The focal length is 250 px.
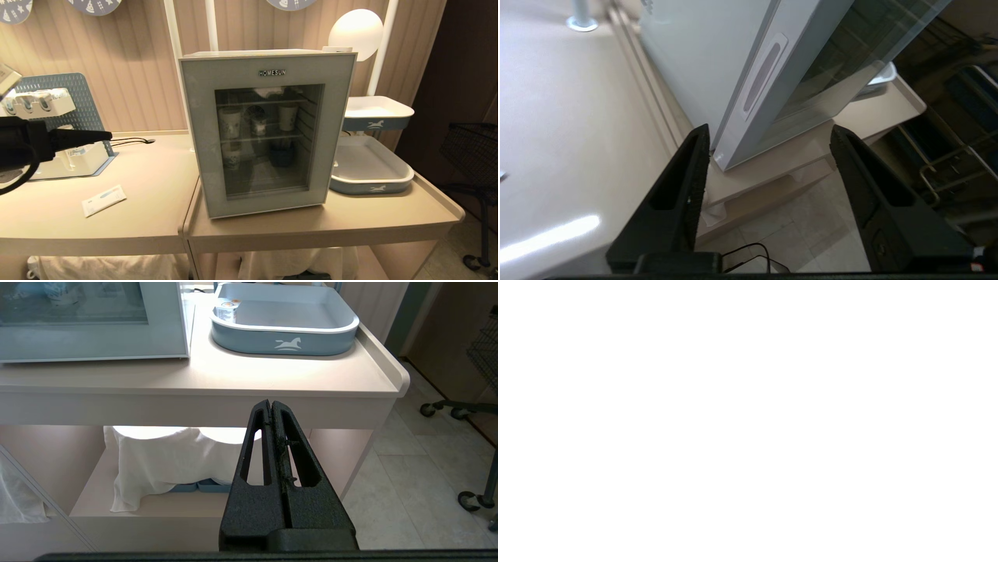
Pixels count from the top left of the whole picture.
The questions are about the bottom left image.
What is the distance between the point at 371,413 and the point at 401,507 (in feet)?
3.462

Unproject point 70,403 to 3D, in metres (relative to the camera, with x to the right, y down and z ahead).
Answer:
(-0.328, -0.036, 0.456)

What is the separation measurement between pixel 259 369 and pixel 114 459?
27.82 inches

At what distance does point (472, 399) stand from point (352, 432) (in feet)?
5.737

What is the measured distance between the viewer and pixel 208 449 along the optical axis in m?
0.698

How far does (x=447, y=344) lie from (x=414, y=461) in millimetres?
1069

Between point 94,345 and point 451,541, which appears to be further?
point 451,541

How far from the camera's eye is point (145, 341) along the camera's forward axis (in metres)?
0.459

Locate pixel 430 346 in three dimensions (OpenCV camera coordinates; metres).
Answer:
(1.491, -0.640, 2.071)

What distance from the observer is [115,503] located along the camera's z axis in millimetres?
793

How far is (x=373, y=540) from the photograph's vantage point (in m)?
1.165

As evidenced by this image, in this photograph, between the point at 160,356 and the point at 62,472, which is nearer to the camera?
the point at 160,356

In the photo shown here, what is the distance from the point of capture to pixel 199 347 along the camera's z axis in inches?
21.48

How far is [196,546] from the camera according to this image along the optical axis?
92.2cm

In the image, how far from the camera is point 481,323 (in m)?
1.631

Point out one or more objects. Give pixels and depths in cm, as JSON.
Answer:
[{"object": "cup", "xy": [226, 310], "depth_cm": 55.9}]

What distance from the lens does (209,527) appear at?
0.818 metres

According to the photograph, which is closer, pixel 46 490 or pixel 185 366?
pixel 185 366
